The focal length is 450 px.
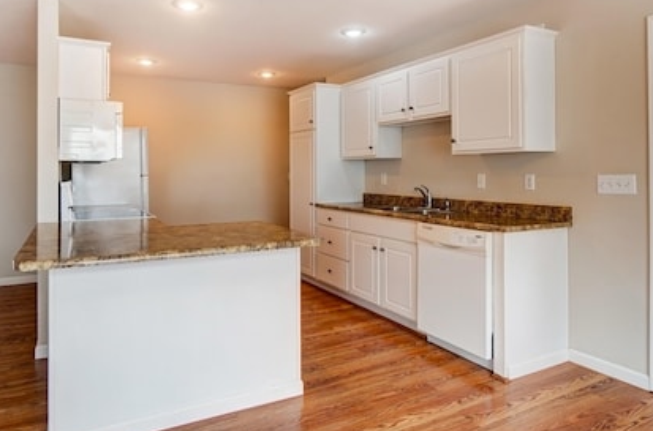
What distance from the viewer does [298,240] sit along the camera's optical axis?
2.31 meters

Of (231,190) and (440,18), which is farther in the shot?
(231,190)

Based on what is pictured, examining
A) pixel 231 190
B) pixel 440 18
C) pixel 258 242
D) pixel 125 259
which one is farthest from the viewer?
pixel 231 190

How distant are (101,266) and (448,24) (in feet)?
9.78

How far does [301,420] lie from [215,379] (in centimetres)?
46

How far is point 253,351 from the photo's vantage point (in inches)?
94.8

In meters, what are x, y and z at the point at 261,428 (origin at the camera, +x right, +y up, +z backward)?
(-0.31, -1.00, -2.22)

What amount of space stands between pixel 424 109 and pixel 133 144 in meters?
2.64

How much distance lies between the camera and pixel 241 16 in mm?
3190

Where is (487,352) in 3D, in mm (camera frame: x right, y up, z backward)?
(952, -809, -2857)

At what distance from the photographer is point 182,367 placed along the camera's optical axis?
7.27 feet

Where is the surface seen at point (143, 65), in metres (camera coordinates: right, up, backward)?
(-1.95, 1.60, -4.59)

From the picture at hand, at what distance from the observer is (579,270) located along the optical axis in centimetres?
297

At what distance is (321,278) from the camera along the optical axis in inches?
181

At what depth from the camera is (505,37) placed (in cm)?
288

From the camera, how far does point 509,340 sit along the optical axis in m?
2.80

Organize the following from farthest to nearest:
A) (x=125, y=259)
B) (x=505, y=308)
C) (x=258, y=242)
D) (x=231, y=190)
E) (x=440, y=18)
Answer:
1. (x=231, y=190)
2. (x=440, y=18)
3. (x=505, y=308)
4. (x=258, y=242)
5. (x=125, y=259)

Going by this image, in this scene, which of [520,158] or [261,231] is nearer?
[261,231]

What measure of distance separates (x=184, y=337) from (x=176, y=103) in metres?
3.86

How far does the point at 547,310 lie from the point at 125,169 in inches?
140

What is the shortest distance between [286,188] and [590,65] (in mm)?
4071

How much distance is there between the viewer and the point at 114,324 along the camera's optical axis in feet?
6.69
